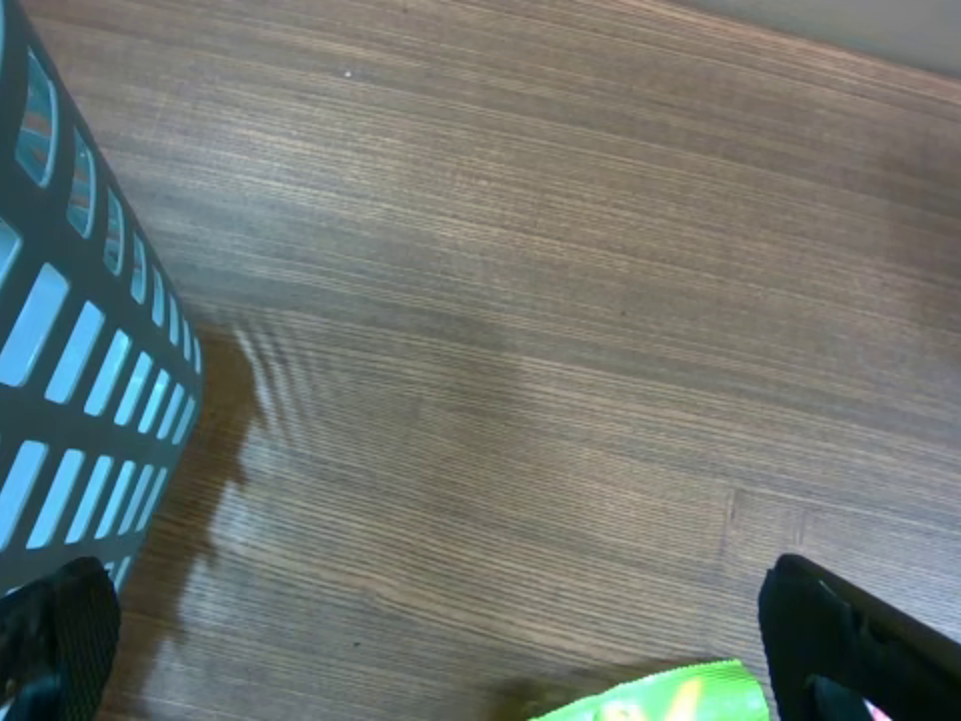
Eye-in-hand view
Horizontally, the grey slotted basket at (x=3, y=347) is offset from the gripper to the left.
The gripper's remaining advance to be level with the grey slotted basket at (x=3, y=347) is 50 mm.
